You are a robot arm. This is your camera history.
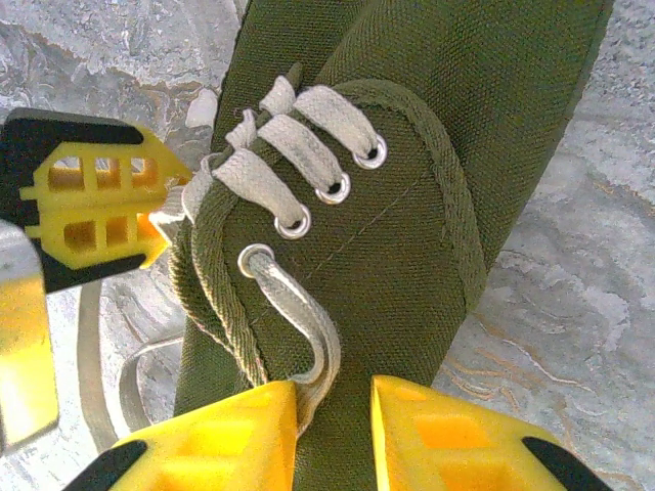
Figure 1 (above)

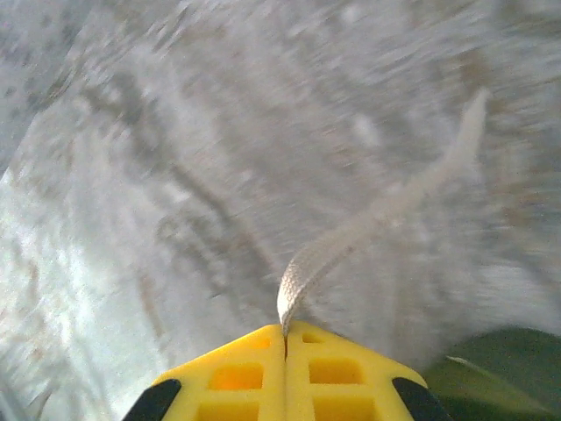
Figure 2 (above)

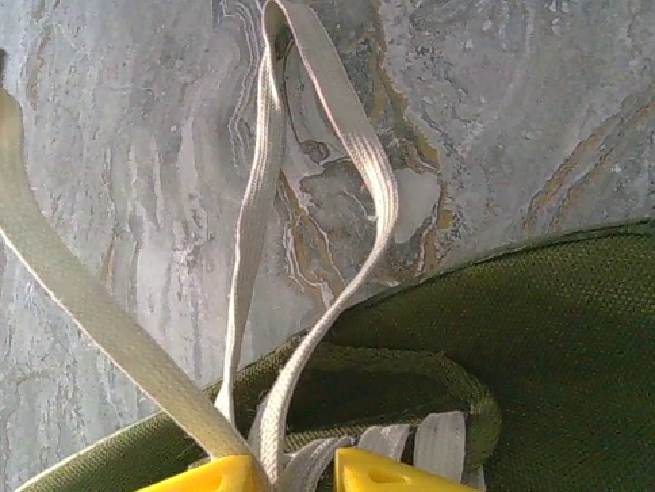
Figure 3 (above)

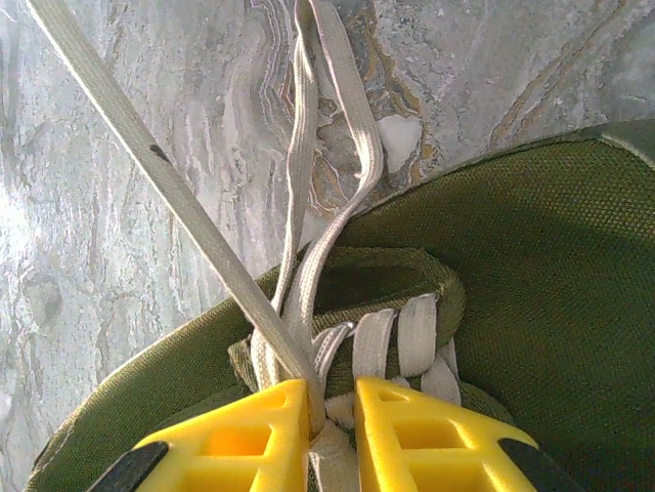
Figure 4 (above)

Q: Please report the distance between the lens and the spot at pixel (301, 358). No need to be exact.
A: 91 mm
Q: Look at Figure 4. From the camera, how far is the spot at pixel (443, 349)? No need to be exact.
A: 99 mm
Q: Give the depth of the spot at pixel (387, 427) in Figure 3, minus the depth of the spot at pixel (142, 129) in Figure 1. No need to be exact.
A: -27 mm
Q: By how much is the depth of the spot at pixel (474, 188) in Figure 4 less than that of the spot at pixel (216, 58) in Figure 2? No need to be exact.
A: 252 mm
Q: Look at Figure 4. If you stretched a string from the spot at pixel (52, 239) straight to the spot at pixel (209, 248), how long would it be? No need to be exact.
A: 196 mm
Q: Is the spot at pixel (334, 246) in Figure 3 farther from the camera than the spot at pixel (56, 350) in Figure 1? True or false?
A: False
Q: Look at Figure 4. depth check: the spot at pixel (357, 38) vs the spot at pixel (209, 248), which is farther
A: The spot at pixel (357, 38)
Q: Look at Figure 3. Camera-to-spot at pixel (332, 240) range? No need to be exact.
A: 163 mm
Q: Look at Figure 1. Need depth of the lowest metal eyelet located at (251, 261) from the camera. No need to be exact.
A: 85 mm
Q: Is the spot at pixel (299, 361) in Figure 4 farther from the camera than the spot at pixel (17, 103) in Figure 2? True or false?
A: False
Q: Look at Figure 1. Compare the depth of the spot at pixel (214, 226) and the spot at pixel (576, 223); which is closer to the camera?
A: The spot at pixel (214, 226)
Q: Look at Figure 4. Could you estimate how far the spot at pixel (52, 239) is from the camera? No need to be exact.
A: 231 mm
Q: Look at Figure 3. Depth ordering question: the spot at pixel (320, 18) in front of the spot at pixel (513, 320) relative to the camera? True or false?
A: False
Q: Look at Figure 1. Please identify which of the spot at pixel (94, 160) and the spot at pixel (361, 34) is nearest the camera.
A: The spot at pixel (361, 34)
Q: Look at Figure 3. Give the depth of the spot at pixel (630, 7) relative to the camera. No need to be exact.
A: 146 mm
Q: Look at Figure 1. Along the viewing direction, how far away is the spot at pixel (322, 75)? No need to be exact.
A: 96 mm
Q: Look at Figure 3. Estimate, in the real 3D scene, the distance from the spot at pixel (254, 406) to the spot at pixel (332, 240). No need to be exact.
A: 59 mm
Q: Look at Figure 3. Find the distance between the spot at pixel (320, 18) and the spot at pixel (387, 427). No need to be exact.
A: 132 mm
